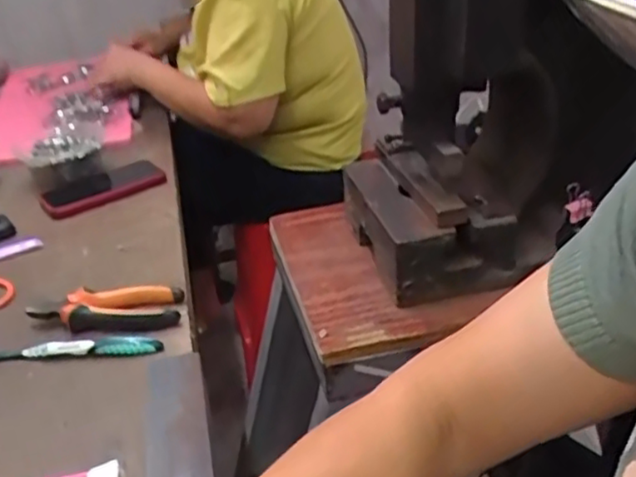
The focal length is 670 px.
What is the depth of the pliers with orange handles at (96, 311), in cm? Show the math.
Edge pixels: (25, 312), (178, 310)
Physical size ≈ 15.1 cm
Size in the image = √((178 - 25)² + (312 - 310)²) = 153 px
Distance = focal length × physical size / size in the image = 670 × 15.1 / 153 = 66.1 cm
